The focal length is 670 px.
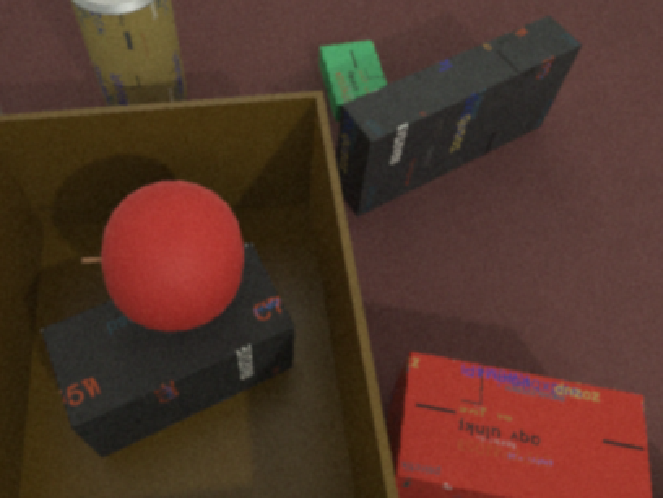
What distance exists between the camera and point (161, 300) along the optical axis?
0.32 metres

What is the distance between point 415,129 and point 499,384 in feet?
0.55

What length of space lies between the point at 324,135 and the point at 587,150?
0.26 meters

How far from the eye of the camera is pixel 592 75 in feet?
1.91

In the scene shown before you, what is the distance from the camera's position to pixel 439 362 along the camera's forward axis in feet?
1.20

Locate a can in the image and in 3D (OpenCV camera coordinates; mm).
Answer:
(129, 26), at (-134, -147, 433)

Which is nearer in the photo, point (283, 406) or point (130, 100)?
point (283, 406)

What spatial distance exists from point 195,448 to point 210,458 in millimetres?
11

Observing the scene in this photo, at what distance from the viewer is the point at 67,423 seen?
410mm

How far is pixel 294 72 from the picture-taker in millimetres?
563

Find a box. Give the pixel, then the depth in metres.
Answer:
(450, 113), 0.444 metres

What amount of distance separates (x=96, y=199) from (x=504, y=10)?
406 mm

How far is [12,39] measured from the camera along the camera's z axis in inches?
22.14

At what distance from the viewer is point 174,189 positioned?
32.7 cm

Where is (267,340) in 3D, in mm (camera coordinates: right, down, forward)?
(-36, 50, 373)

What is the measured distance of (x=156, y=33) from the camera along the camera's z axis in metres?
0.45

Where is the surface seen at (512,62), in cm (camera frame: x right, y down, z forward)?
(12.4, -12.7, 45.6)
